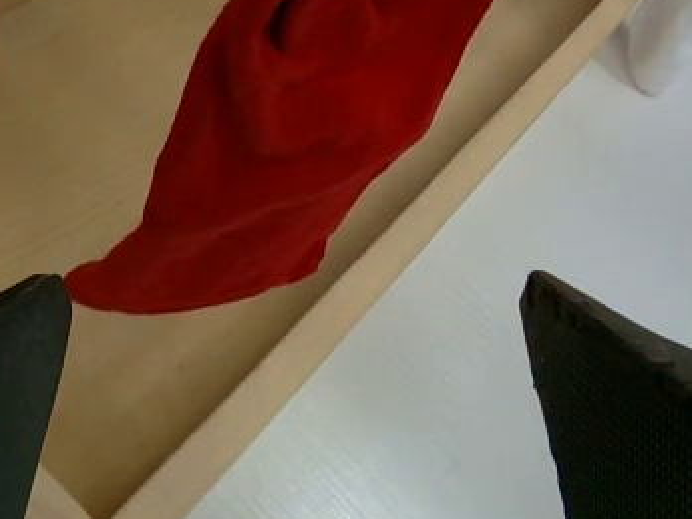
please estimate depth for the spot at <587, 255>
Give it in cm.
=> 43.0 centimetres, roughly.
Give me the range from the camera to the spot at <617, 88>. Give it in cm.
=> I'd estimate 50.7 centimetres.
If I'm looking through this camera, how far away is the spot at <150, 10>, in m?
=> Close to 0.385 metres.
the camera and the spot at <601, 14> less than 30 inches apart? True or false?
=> True
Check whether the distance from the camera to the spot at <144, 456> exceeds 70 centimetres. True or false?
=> False
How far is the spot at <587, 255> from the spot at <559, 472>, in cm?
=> I'd say 31.2 centimetres.
